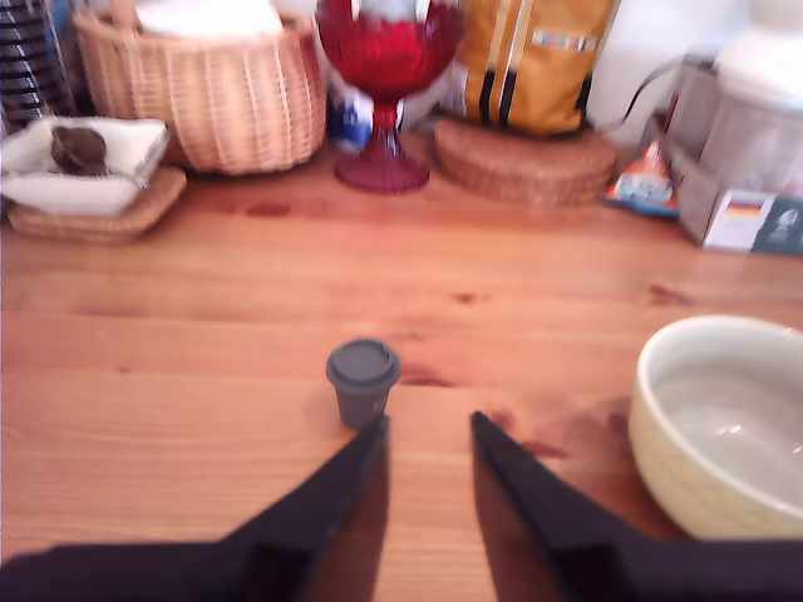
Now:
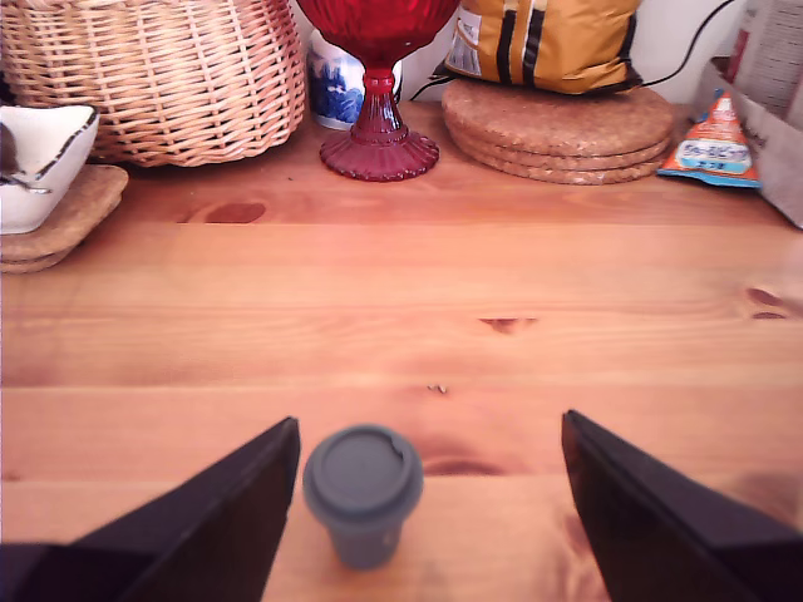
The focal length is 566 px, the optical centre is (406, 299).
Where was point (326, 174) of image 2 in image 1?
[339, 186]
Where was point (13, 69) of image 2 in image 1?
[103, 91]
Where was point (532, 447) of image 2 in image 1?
[477, 372]
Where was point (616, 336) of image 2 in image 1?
[547, 310]
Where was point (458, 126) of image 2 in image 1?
[446, 154]
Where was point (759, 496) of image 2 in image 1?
[625, 408]
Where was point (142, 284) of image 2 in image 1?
[200, 257]
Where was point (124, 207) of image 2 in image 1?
[182, 201]
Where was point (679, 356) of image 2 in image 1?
[589, 325]
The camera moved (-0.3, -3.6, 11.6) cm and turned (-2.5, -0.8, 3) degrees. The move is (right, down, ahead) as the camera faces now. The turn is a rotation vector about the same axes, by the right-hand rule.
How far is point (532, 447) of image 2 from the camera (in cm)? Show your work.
Same point in image 1: (477, 372)
Lens distortion: small
Corrected for the turn = (477, 372) rotated by (2.5, 0.8, -3) degrees = (488, 343)
Parallax in y = 343 - 447 = -104 px
Pixels from centre = 343 - 299 = 44 px
Depth = (focal length × move down - pixels from centre × move ahead) / parallax = (566 × (-3.6) - 44 × 11.6) / (-104) = (-2037.6 - 510.4) / (-104) = -2548 / (-104) = 24.5 cm
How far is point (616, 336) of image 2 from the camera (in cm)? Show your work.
Same point in image 1: (547, 310)
Lens distortion: small
Corrected for the turn = (547, 310) rotated by (2.5, 0.8, -3) degrees = (555, 278)
Parallax in x = 555 - 616 = -61 px
Pixels from centre = 555 - 406 = 149 px
Depth = (focal length × move right - pixels from centre × move ahead) / parallax = (566 × (-0.3) - 149 × 11.6) / (-61) = (-169.8 - 1728.4) / (-61) = -1898.2 / (-61) = 31.1 cm
